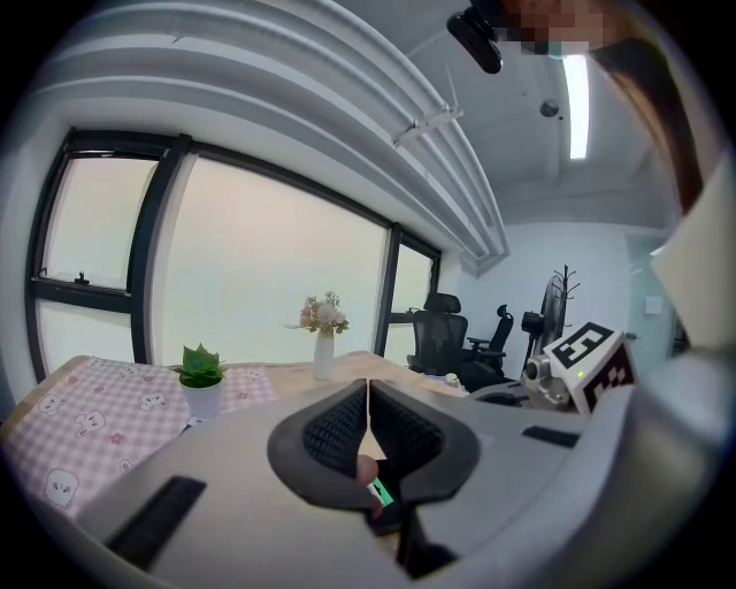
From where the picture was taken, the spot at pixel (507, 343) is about 2176 millimeters away.
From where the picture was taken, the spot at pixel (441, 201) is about 1449 millimeters away.
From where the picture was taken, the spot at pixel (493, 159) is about 1895 millimeters away.
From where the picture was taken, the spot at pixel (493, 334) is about 2345 millimeters away.
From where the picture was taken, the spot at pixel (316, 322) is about 597 millimeters away.
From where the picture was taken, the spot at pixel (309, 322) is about 584 millimeters away.
